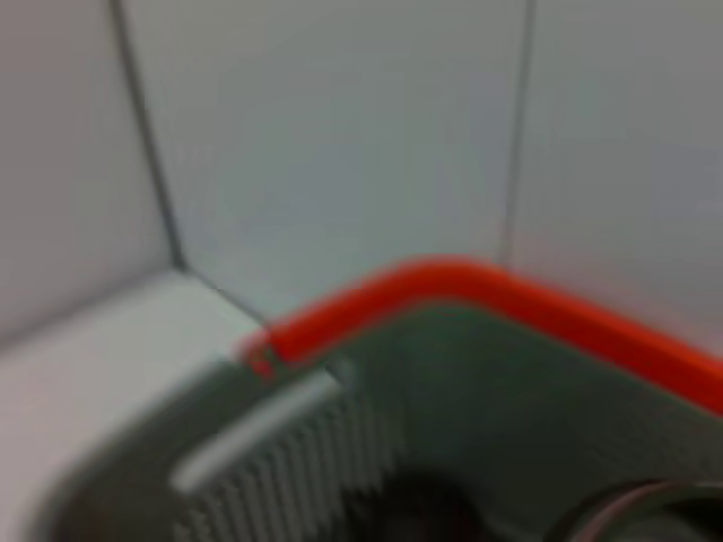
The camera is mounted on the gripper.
Say which is nearer to the lens: the surface at x=477, y=414 or the surface at x=60, y=424.

the surface at x=477, y=414

Say which is nearer to the lens: the surface at x=507, y=68 or the surface at x=314, y=499.

the surface at x=507, y=68

Given 800 mm, is the surface at x=403, y=304 nearer the camera than that?

yep

I need to know if the surface at x=537, y=108 is closer than 170 mm to the camera.

nope

Determine whether the surface at x=252, y=388 is positioned at a distance of less than 200 mm from the camera.

nope

Let me check the distance from the surface at x=403, y=304 to the surface at x=507, y=68. No need to be exact.

128 mm

